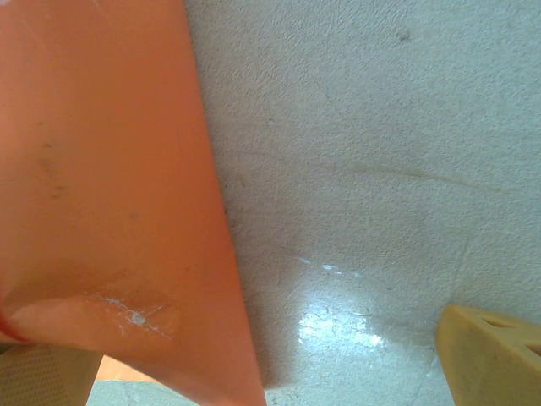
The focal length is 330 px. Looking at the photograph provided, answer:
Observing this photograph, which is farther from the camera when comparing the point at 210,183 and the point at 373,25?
the point at 210,183

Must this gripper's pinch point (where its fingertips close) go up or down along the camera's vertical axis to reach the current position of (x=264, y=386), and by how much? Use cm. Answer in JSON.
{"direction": "down", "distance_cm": 3.3}

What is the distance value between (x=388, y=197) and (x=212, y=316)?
62 millimetres

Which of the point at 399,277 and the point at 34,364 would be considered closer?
the point at 34,364

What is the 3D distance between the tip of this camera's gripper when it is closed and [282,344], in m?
0.025

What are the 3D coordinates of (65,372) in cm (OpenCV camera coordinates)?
(-4.8, 4.1, 7.8)

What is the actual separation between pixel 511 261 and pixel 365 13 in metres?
0.075

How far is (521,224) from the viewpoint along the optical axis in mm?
83

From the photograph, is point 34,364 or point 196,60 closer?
point 34,364

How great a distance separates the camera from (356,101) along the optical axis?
9.2cm

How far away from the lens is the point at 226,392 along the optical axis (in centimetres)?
10.3

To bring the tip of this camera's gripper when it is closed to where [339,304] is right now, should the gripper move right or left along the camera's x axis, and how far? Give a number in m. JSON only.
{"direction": "right", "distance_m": 0.021}

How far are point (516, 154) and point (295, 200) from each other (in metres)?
0.058

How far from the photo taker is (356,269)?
100mm

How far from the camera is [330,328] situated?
0.349 ft

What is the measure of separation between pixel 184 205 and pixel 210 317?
0.035m

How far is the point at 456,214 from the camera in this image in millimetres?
88

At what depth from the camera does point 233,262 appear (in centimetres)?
11.2

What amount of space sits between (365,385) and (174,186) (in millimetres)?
86

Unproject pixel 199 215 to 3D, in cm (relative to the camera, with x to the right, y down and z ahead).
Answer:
(-2.1, 0.4, 10.3)

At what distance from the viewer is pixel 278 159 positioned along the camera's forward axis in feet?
0.338

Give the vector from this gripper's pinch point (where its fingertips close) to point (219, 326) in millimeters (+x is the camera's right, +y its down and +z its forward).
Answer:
(-16, 4, 8)

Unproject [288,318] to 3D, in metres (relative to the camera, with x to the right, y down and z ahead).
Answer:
(0.007, 0.039, 0.111)

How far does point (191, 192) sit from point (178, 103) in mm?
28

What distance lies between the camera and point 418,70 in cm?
8.6
